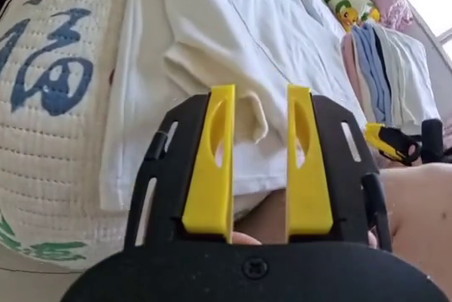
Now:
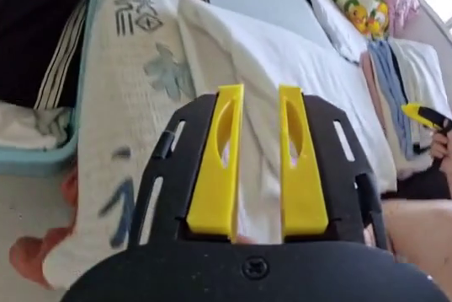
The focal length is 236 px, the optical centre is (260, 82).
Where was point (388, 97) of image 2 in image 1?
[368, 79]
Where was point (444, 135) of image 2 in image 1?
moved
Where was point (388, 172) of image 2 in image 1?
hidden
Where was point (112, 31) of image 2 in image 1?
out of view
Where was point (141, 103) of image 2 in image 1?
out of view
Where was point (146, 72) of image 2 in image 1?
out of view
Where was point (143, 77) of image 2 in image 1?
out of view
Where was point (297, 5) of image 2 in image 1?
out of view
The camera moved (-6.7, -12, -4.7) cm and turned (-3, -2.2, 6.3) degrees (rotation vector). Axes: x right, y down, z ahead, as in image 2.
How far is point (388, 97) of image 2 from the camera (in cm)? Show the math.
In image 1: (368, 79)
Lens distortion: too large to triangulate
Depth ≈ 66.4 cm
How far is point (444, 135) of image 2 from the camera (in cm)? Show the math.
In image 1: it moved, so can't triangulate
Depth ≈ 37.0 cm
